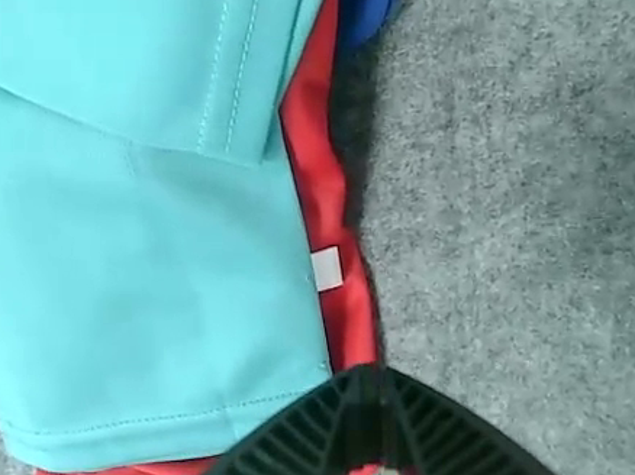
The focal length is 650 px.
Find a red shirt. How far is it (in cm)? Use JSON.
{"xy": [325, 180], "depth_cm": 20.6}
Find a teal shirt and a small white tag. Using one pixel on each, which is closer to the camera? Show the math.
Teal shirt: pixel (116, 209), depth ≈ 18.6 cm
Small white tag: pixel (325, 268), depth ≈ 21.5 cm
Comparison: 18.6 < 21.5
Closer: teal shirt
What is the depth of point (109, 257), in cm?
19.3
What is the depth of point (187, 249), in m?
0.19
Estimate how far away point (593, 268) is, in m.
0.21
